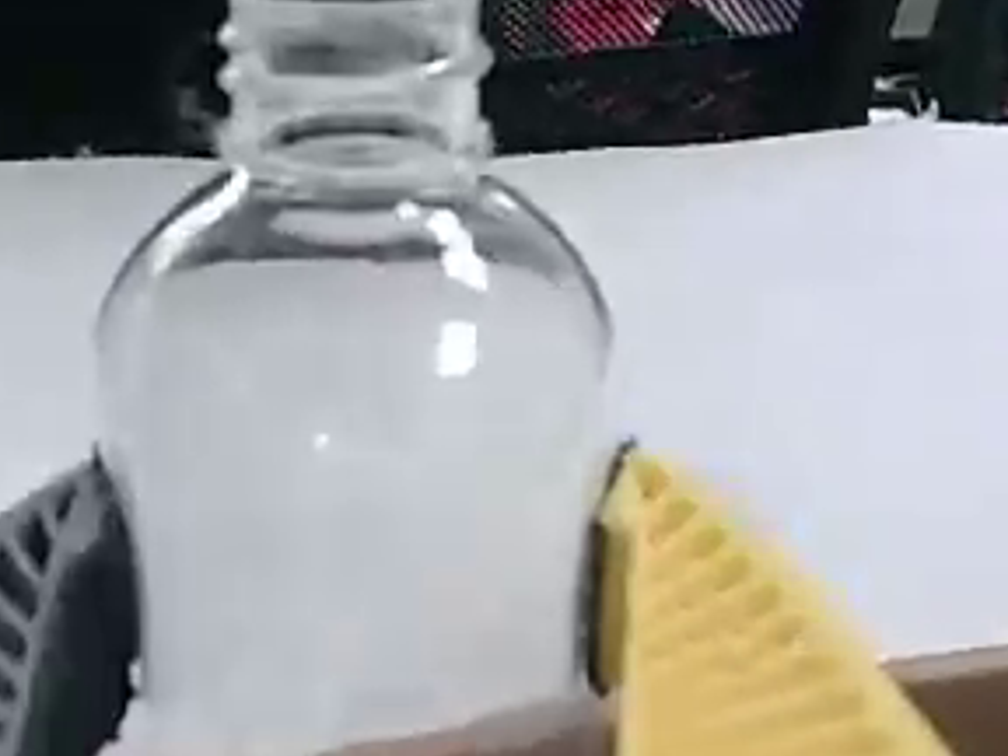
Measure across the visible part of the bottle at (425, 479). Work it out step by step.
Actual size ~ 3.6 cm
Edges: (122, 493), (604, 472)
Apparent size = sqrt((604 - 122)**2 + (493 - 472)**2) = 482 px
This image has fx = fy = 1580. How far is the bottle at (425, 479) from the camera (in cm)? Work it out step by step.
Depth = focal length * actual size / apparent size = 1580 * 3.6 / 482 = 11.8 cm
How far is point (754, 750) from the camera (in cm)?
9.2
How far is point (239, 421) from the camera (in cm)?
11.2
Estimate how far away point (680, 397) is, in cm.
31.7
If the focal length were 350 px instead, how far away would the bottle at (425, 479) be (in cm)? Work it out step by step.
Depth = focal length * actual size / apparent size = 350 * 3.6 / 482 = 2.6 cm
